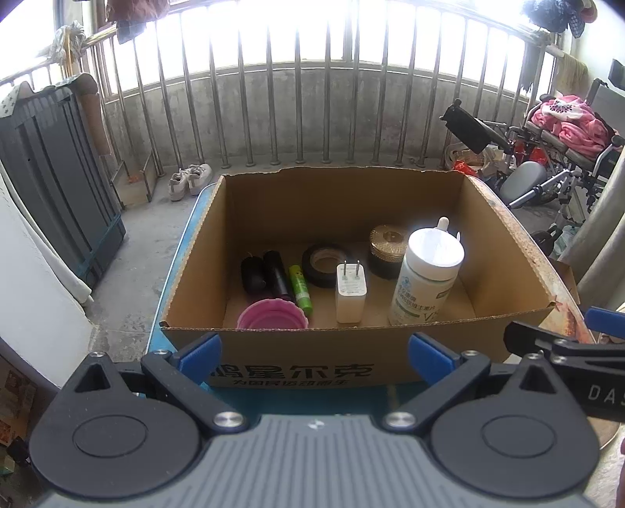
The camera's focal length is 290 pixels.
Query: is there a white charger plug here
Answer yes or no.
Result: yes
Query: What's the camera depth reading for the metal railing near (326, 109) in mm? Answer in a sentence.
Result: The distance between the lens and the metal railing near (326, 109) is 1410 mm.
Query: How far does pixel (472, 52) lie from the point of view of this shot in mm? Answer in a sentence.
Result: Pixel (472, 52) lies at roughly 1140 mm from the camera.
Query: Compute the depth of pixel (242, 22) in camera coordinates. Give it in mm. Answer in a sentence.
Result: The camera depth at pixel (242, 22) is 1006 mm.
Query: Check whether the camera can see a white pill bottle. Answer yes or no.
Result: yes
